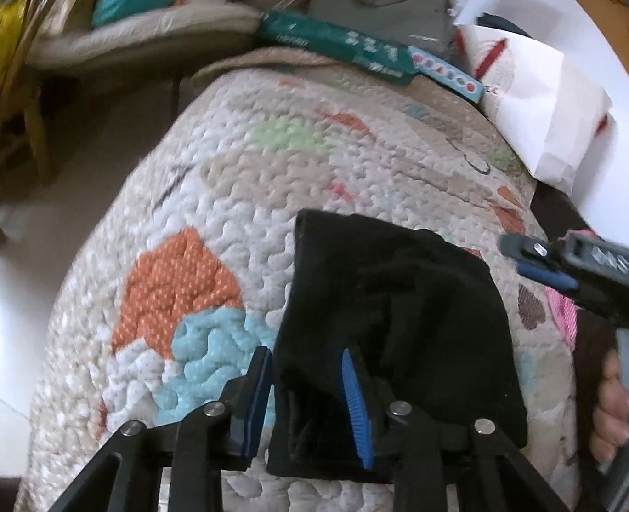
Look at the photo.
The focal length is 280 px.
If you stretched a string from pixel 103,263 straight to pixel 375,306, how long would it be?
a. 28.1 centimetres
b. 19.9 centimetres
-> b. 19.9 centimetres
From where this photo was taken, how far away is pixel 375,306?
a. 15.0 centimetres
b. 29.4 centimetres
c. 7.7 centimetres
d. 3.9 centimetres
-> a. 15.0 centimetres
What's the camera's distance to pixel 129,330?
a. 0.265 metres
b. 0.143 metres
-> b. 0.143 metres
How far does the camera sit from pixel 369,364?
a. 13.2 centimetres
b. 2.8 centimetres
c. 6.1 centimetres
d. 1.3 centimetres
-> a. 13.2 centimetres
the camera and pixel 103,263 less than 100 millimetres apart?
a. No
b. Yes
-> a. No
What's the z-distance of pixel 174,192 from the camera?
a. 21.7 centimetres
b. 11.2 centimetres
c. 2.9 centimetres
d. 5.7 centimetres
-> a. 21.7 centimetres
